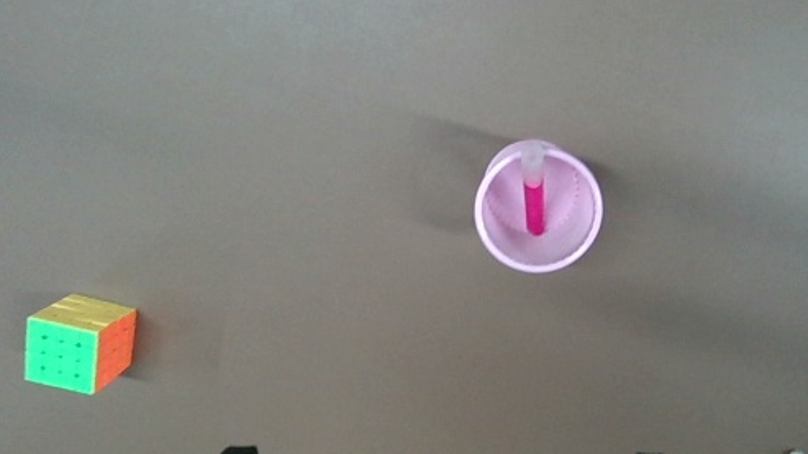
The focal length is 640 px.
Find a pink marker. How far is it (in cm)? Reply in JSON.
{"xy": [535, 151], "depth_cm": 43.2}
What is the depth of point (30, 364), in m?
0.532
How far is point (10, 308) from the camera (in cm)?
58.0
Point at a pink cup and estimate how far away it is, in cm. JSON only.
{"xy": [502, 243], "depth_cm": 49.2}
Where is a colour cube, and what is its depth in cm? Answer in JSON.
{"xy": [79, 340], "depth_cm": 52.4}
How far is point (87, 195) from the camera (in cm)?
55.0
